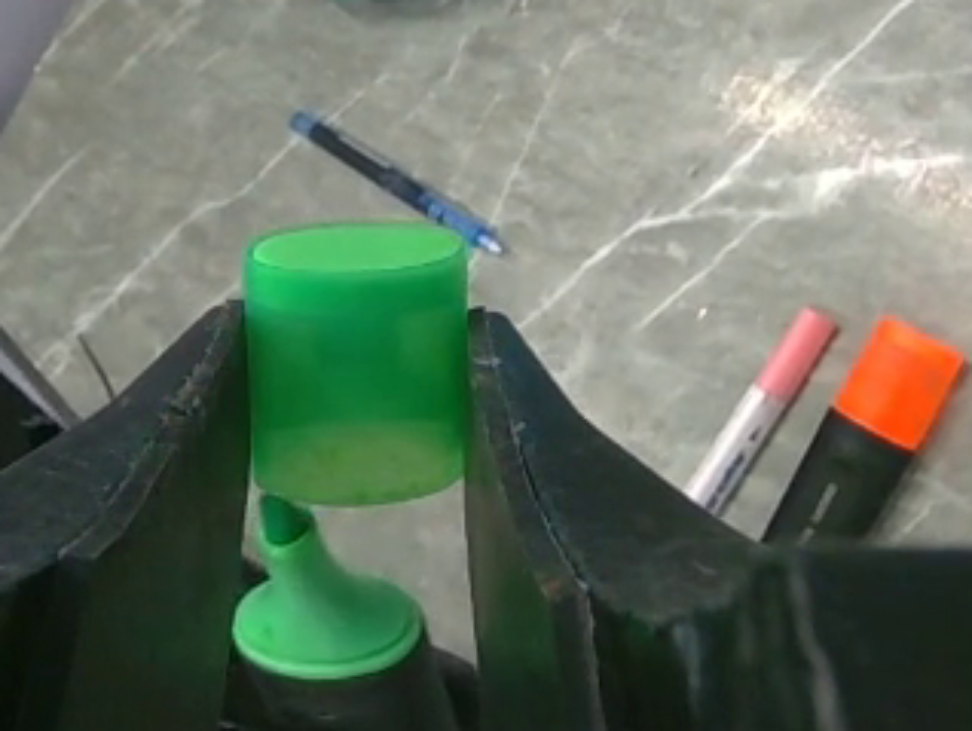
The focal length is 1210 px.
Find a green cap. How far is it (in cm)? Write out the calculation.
Position in the image: (359, 353)
Edges: (354, 224), (361, 502)
Size in the image = sqrt((361 - 354)^2 + (502 - 224)^2) = 278 px
Actual size ≈ 3.3 cm
Depth = focal length * actual size / size in the image = 1210 * 3.3 / 278 = 14.4 cm
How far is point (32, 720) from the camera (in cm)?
5.8
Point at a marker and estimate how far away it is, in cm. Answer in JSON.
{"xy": [887, 405], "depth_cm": 35.5}
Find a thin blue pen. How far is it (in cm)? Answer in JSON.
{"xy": [331, 139], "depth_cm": 51.1}
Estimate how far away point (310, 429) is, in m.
0.137
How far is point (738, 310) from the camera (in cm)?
40.3
